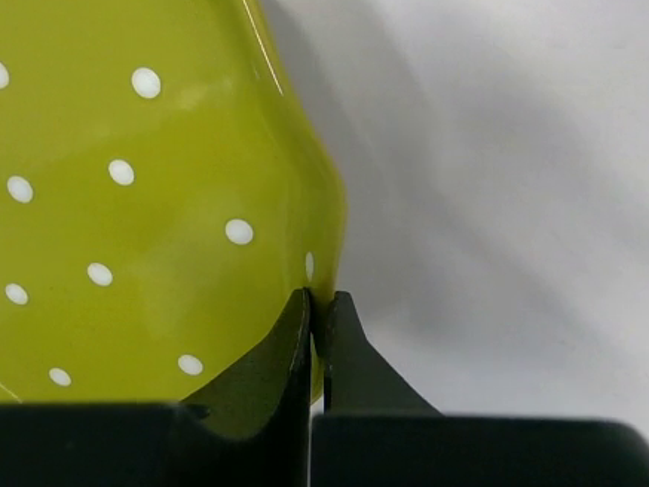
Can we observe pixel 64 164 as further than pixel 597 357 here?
No

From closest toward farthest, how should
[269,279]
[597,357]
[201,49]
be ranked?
[201,49]
[269,279]
[597,357]

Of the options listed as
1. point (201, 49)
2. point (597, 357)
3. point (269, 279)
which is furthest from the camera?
point (597, 357)

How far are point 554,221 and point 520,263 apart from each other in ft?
0.058

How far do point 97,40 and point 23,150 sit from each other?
0.141 feet

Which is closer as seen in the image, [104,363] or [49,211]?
[49,211]

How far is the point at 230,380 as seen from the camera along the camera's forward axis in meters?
0.088

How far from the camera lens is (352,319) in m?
0.121

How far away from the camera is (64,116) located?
16.8cm

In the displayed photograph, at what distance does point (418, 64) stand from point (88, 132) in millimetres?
97

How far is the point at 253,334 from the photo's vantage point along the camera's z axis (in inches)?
7.46

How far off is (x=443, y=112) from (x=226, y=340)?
0.328 feet

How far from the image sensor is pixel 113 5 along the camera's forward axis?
0.501 ft

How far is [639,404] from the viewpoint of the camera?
0.694 feet

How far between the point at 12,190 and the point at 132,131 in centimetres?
4.6

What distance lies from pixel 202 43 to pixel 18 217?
0.084 metres

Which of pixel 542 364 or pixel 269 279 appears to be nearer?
pixel 269 279

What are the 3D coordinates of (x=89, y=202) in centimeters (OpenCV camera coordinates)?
(-7.1, -1.3, 17.9)

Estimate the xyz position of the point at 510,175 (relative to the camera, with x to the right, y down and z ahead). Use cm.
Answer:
(5.7, -2.1, 17.7)

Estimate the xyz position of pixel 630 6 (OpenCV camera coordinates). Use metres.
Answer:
(0.084, -0.065, 0.153)

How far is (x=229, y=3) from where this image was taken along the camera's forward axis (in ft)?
0.487

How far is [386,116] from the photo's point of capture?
0.171 m

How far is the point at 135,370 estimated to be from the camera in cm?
20.3
